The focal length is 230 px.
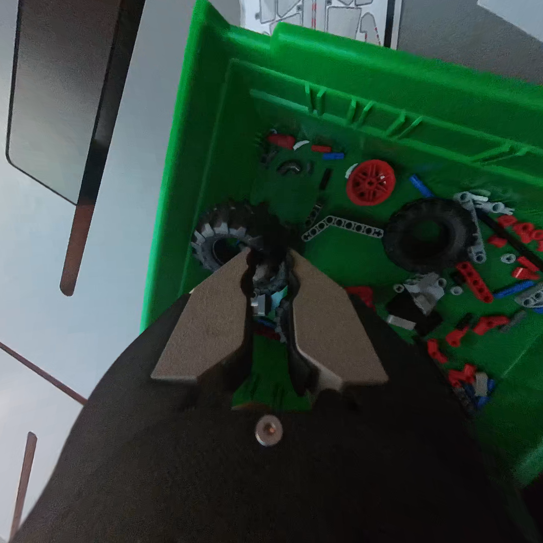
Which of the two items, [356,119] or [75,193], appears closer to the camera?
[356,119]

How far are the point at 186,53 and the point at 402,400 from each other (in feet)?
0.473

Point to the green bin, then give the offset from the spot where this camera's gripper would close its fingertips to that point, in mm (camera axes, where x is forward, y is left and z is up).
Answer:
[205,147], offset (-30, 35, 52)

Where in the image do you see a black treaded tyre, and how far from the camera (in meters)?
(271,279), 0.146 meters

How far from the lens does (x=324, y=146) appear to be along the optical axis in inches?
6.87

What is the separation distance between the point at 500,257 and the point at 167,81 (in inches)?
11.96

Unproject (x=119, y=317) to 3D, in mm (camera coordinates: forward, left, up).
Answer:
(278, 185, -56)

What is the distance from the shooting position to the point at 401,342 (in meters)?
0.075

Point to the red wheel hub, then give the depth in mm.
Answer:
[370,182], 167 mm

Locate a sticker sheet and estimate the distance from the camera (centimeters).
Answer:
(323,17), 16.0 centimeters

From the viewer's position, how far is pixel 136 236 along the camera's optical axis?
0.241 metres

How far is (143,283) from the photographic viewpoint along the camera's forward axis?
0.257 metres

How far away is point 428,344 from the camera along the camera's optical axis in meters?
0.202

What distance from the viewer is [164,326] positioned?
80 mm

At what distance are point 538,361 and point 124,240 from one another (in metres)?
0.390

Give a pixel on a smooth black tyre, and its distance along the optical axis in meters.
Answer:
(426,235), 0.180 meters

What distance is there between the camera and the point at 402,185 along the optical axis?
0.175 metres

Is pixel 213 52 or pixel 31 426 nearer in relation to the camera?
pixel 213 52

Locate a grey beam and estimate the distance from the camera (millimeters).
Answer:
[350,226], 189 millimeters

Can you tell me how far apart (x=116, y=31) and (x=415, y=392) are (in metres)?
0.314

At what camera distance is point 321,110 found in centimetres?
12.5

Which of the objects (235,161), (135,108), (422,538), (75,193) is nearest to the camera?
(422,538)

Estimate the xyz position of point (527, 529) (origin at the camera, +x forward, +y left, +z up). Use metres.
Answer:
(0.152, -0.171, -0.172)
